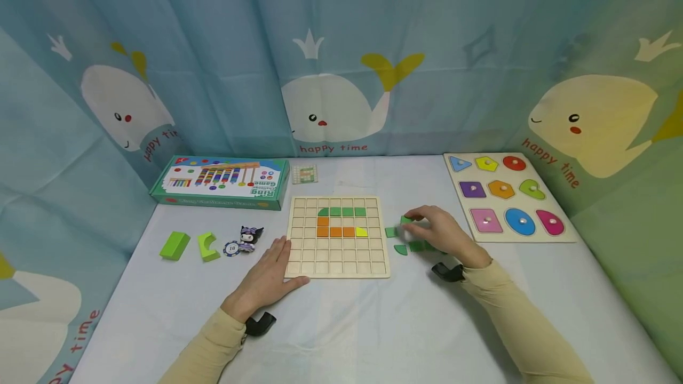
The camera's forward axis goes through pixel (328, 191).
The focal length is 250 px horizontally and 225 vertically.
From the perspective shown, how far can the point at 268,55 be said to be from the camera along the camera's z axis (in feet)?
1.512

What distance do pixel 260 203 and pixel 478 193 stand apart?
1.791ft

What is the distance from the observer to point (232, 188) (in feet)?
2.014

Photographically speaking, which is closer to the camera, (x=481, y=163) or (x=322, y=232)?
(x=322, y=232)

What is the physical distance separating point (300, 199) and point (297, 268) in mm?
193

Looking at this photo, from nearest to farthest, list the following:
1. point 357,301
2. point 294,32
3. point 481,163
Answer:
point 294,32 → point 357,301 → point 481,163

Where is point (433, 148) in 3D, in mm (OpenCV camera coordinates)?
(296, -135, 713)

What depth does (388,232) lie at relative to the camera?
58.1 centimetres

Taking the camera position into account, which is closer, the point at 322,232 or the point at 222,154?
the point at 322,232

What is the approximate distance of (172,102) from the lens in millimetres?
599

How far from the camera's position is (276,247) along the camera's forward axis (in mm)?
547

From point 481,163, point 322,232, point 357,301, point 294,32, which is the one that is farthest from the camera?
point 481,163

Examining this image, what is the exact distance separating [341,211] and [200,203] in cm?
34.7

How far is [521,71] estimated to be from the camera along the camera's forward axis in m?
0.509

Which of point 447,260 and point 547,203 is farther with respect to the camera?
point 547,203

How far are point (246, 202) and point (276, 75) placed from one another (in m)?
0.318

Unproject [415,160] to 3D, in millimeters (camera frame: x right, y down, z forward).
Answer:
(251, -101, 731)

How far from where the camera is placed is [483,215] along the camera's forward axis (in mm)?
598

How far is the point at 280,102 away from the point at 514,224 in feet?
2.000

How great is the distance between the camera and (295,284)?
0.498m

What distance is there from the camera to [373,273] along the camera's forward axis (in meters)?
0.525

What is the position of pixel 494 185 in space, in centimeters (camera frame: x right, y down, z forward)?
(42.9, -1.7, 65.4)

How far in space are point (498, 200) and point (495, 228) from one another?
9.2 cm
